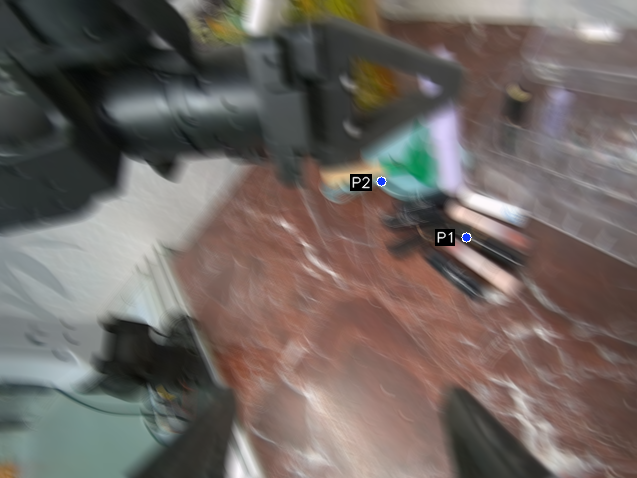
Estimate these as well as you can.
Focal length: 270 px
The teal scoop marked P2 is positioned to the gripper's right.
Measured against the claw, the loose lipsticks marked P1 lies right.
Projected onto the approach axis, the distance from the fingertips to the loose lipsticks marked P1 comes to 0.229 m.
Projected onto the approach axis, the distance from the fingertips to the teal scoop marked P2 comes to 0.344 m.
